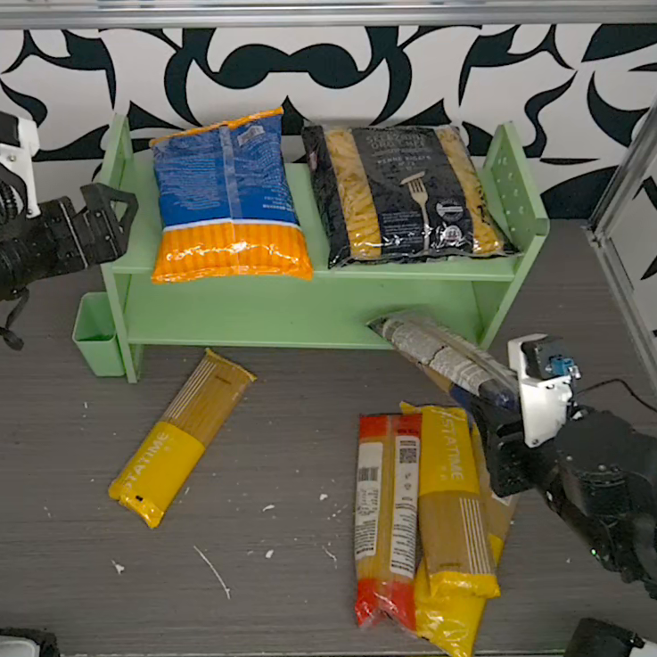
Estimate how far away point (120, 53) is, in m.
1.014
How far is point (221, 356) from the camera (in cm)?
103.0
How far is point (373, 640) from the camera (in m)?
0.790
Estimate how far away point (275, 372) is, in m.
1.036
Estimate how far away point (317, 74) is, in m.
1.064
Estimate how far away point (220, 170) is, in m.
0.829
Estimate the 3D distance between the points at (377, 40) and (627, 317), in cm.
63.1
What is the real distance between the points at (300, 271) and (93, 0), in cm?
50.0
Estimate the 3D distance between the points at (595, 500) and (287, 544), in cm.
47.5
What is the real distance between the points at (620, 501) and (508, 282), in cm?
37.8
